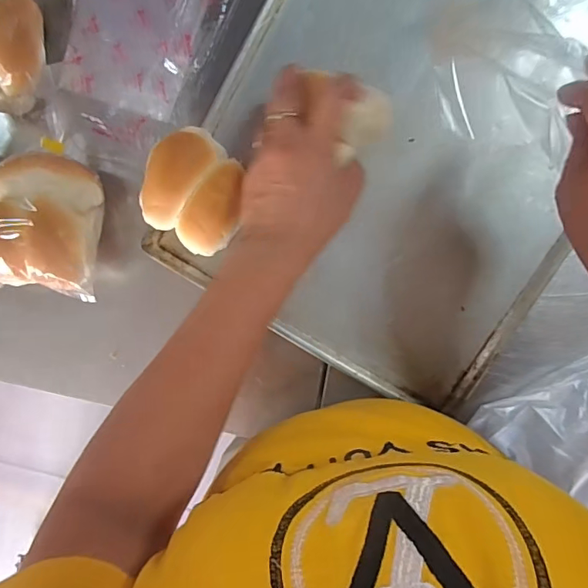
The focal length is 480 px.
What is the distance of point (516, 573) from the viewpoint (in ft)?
0.599

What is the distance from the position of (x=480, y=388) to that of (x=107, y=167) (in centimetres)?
41.2

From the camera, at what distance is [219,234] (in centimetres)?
40.6

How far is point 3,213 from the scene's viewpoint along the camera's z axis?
1.303ft

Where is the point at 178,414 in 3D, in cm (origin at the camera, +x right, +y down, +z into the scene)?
(-7.3, 7.6, 29.1)

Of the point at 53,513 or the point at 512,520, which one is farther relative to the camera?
the point at 53,513

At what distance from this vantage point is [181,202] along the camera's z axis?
15.88 inches

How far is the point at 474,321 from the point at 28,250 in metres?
0.393

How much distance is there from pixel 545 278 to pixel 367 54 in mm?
245

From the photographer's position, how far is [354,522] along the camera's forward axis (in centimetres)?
21.0

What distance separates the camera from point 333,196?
1.160 feet

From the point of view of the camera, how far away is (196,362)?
302 mm

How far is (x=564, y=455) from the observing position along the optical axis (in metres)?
0.426

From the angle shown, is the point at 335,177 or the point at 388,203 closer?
the point at 335,177

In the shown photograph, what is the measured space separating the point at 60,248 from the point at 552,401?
17.57 inches

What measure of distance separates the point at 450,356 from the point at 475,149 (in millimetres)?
182

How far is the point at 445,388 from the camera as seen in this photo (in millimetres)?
443

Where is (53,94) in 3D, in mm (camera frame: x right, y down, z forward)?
(-223, -184, 429)

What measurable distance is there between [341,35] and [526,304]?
0.933 ft

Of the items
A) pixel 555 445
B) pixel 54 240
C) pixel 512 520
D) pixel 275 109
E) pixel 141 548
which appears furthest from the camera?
pixel 555 445

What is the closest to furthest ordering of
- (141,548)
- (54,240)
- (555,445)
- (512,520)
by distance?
(512,520)
(141,548)
(54,240)
(555,445)

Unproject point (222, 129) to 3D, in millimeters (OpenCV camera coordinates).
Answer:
(-67, -151, 436)

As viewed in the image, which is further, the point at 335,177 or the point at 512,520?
the point at 335,177
